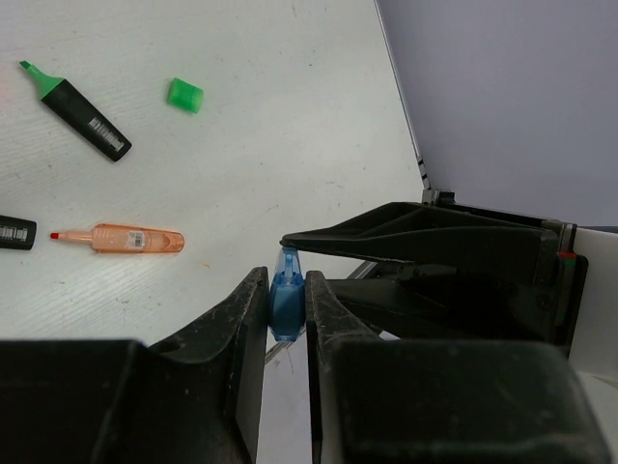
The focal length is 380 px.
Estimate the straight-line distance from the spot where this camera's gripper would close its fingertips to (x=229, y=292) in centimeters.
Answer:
30.4

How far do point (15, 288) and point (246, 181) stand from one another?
246mm

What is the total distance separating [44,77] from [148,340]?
25.0 centimetres

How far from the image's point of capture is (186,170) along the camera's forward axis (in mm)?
400

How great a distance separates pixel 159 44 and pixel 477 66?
0.494 meters

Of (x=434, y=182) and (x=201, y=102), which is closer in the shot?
(x=201, y=102)

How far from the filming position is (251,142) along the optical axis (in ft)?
1.486

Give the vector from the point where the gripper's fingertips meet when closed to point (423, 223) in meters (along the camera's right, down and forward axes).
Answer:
(0.070, -0.023, 0.053)

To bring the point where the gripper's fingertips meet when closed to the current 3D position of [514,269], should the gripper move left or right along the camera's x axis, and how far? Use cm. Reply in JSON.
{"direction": "right", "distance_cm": 9.0}

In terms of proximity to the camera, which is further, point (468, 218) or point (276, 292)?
point (468, 218)

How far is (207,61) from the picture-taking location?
0.411 m

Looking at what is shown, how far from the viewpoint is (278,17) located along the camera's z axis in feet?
1.558

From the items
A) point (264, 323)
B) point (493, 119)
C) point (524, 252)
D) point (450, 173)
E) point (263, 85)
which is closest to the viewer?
point (264, 323)

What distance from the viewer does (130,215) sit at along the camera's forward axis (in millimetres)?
362

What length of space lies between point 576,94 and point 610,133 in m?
0.075

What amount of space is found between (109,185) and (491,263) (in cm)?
32.6

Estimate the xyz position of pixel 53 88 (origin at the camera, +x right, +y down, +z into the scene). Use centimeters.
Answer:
(-20.1, -11.9, 30.4)

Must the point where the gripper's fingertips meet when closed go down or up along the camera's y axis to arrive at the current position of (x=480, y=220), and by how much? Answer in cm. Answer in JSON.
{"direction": "up", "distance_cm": 2.3}

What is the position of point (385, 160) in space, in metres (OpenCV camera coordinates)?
(0.140, -0.125, 0.634)

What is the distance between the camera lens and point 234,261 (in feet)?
1.449

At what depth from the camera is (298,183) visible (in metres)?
0.506

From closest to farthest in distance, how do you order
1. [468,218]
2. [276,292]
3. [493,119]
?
[276,292], [468,218], [493,119]

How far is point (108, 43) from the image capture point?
344mm

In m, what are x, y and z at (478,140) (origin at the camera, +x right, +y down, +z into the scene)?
(0.315, -0.169, 0.671)

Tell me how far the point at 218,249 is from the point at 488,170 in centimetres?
52.3

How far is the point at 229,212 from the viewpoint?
436mm

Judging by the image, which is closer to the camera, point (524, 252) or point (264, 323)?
point (264, 323)
